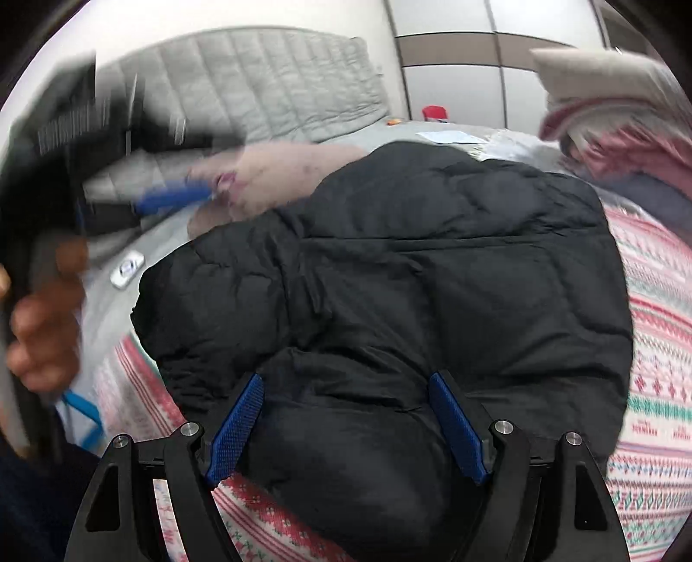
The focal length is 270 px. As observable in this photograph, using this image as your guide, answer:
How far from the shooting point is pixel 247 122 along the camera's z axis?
71.4 cm

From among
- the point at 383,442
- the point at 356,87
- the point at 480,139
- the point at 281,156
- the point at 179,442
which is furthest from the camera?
the point at 356,87

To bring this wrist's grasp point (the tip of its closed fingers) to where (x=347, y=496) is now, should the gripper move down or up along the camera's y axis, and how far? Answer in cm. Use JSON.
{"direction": "down", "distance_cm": 3.8}

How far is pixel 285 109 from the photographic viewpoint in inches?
31.31

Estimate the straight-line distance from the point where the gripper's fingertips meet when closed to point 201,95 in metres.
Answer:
0.948

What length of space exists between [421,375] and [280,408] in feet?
0.217

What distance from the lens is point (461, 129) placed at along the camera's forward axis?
956 mm

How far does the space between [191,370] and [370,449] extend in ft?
0.329

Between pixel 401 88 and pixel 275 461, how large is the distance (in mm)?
2211

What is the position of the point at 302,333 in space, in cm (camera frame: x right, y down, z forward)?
(-2.2, 1.5, 13.3)

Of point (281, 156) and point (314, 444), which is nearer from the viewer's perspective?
point (314, 444)

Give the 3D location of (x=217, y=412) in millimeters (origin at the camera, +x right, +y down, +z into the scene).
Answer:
(-45, 38, 80)

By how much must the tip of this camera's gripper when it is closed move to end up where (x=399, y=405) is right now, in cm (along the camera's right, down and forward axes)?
(2.2, 0.8, -2.0)

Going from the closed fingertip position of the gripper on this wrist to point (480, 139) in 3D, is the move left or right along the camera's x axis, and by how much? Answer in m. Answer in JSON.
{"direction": "right", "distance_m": 0.499}

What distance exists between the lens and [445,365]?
0.399ft

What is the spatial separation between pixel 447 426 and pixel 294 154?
0.377m

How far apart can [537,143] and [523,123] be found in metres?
1.084

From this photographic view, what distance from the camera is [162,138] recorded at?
0.127 m

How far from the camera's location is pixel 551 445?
0.059 m

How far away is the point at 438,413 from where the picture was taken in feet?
0.328

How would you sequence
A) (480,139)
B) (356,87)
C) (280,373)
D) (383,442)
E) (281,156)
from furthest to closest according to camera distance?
(356,87) → (480,139) → (281,156) → (280,373) → (383,442)

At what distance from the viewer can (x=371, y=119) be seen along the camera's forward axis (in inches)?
44.98

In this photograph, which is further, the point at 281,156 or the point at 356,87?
the point at 356,87

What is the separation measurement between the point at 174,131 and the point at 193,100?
29.79 inches

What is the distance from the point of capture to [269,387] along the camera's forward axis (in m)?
0.119

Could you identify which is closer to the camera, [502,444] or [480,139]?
[502,444]

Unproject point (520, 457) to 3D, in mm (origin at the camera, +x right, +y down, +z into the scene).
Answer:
(49, 43, 54)
